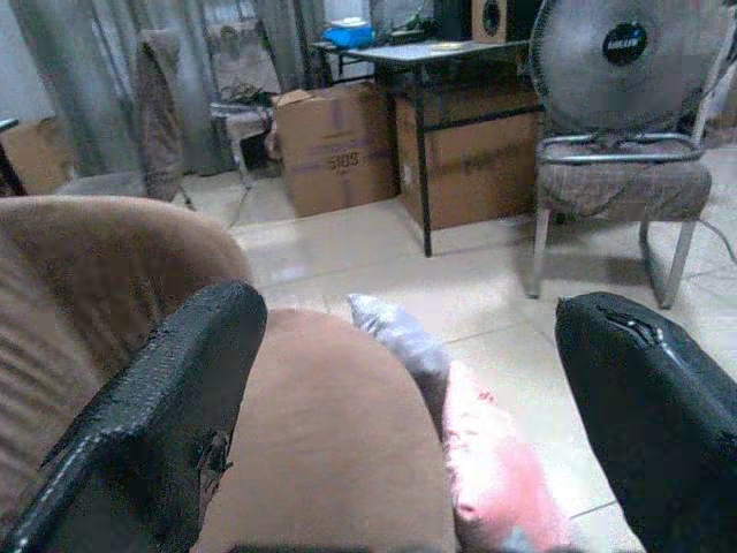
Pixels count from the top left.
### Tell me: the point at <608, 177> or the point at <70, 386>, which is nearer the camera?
The point at <70, 386>.

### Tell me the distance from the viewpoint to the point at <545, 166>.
50.8 in.

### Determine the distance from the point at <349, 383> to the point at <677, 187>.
38.5 in.

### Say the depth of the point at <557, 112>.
51.9 in.

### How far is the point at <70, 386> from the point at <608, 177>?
48.5 in.

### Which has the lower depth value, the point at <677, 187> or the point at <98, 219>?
The point at <98, 219>.

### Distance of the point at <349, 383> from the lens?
27.5 in.

